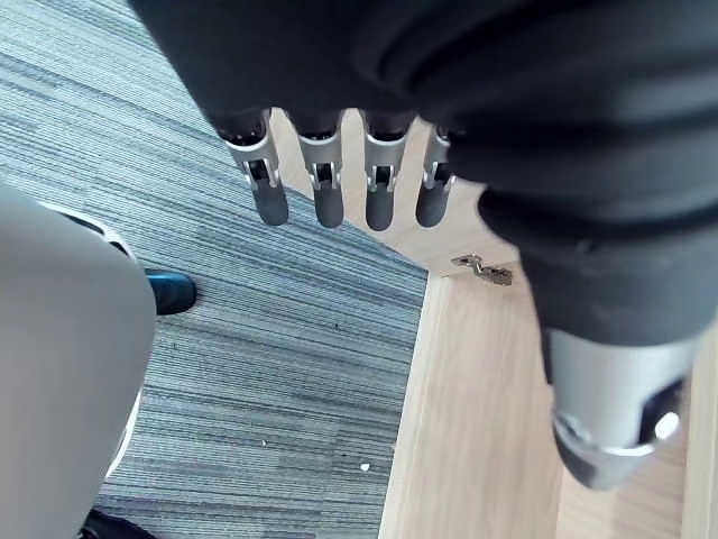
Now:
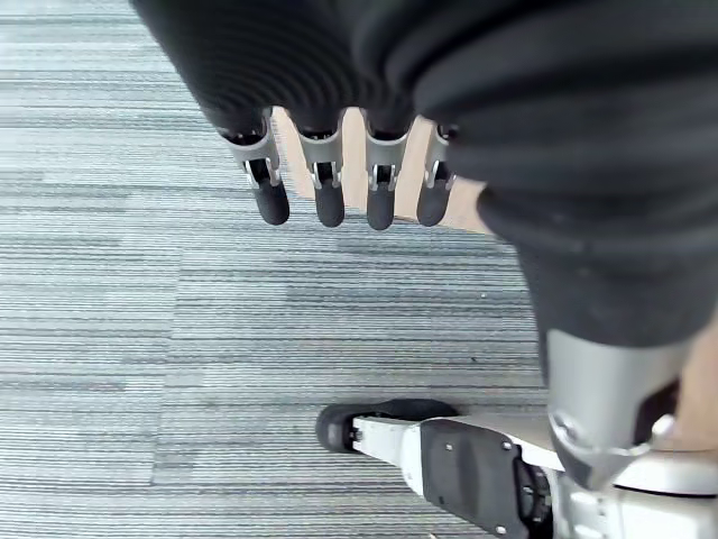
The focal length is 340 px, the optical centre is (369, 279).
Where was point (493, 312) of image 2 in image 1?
[361, 295]
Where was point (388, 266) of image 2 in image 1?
[294, 237]
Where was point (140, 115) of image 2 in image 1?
[93, 8]
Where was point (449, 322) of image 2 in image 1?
[327, 294]
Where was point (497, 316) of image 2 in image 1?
[364, 299]
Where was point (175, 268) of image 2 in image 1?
[90, 174]
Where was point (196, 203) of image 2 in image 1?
[129, 120]
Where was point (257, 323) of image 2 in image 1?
[162, 250]
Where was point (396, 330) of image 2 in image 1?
[284, 289]
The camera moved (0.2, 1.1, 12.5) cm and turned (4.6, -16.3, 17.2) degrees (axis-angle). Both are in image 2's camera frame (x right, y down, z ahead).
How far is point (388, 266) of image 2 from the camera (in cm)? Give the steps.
Match in image 1: (294, 237)
Lens distortion: small
Corrected for the turn = (294, 237) rotated by (-4.6, 16.3, -17.2) degrees = (386, 274)
Shift in y = 274 - 266 = 8 px, too small to triangulate
Depth: about 52.0 cm
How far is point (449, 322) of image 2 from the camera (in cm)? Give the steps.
Match in image 1: (327, 294)
Lens distortion: small
Corrected for the turn = (327, 294) rotated by (-4.6, 16.3, -17.2) degrees = (434, 319)
Shift in x = 434 - 449 = -15 px
Pixels from centre = 434 - 369 = 65 px
Depth = (focal length * move right - pixels from centre * move ahead) / shift = (340 * 0.2 - 65 * 12.5) / (-15) = (68 - 812.5) / (-15) = -744.5 / (-15) = 49.6 cm
